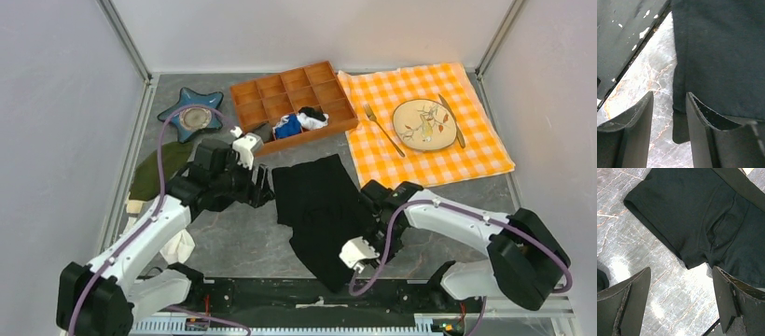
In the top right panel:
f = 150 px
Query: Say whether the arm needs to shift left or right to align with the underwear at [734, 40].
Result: Right
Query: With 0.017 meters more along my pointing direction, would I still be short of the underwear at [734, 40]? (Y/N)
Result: Y
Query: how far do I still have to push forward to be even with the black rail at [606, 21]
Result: About 4.6 centimeters
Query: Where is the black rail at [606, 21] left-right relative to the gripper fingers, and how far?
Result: Left 5.7 centimeters
